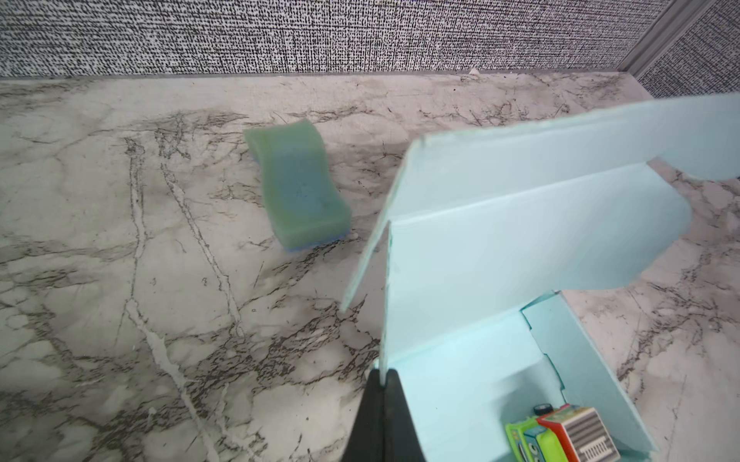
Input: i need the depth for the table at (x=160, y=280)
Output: approx. 0.192m
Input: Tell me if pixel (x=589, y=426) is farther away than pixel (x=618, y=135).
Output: yes
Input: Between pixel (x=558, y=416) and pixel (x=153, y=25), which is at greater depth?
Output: pixel (x=153, y=25)
